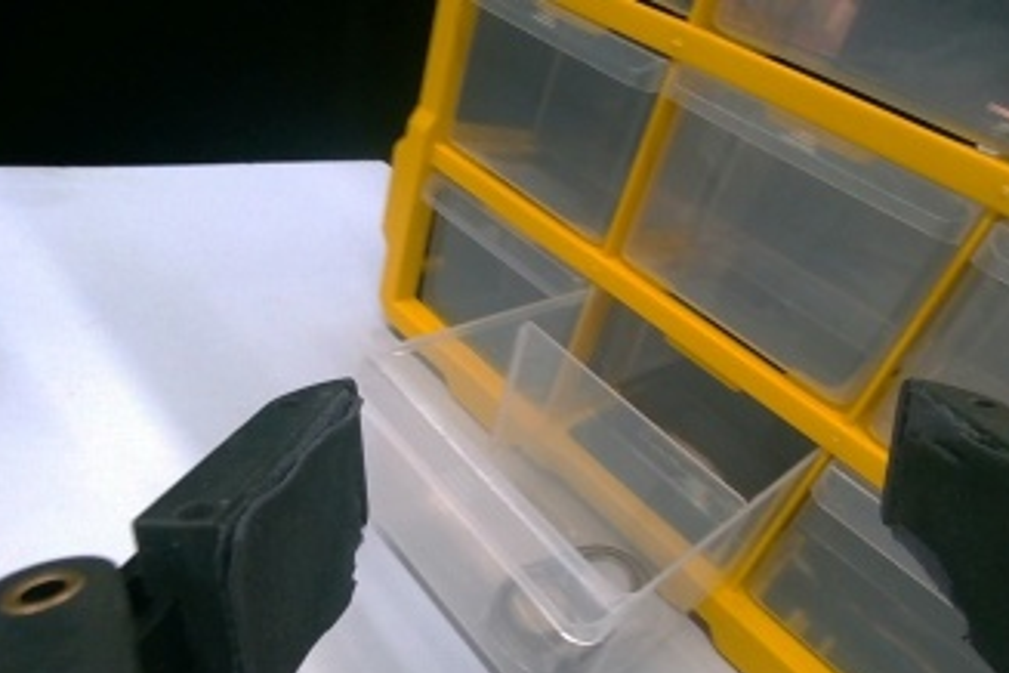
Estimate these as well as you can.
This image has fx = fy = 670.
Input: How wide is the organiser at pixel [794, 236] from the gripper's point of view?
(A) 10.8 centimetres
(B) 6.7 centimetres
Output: (A)
